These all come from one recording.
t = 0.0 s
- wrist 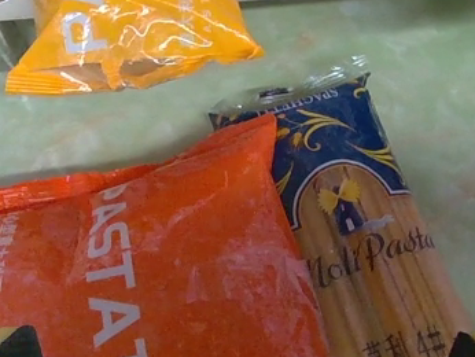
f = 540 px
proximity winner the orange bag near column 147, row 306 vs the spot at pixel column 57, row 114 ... the orange bag near column 147, row 306
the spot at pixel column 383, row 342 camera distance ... 0.200 m
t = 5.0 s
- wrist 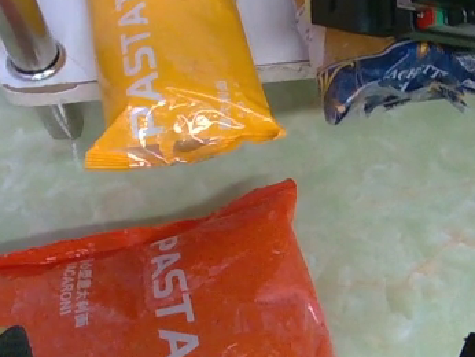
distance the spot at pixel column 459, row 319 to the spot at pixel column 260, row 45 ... 0.185 m
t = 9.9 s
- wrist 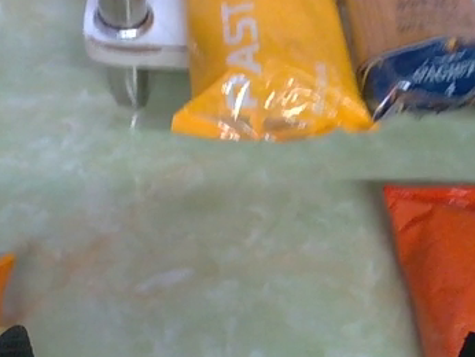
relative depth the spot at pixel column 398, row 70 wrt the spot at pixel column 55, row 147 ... -0.063 m
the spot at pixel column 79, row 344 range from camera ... 0.260 m
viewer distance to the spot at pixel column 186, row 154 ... 0.320 m
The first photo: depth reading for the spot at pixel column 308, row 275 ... 0.204 m
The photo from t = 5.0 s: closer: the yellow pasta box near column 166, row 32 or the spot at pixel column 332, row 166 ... the yellow pasta box near column 166, row 32
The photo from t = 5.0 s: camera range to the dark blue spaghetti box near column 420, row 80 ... 0.254 m
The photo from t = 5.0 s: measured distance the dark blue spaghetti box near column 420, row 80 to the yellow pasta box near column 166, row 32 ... 0.124 m
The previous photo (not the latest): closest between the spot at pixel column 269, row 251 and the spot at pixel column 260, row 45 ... the spot at pixel column 269, row 251
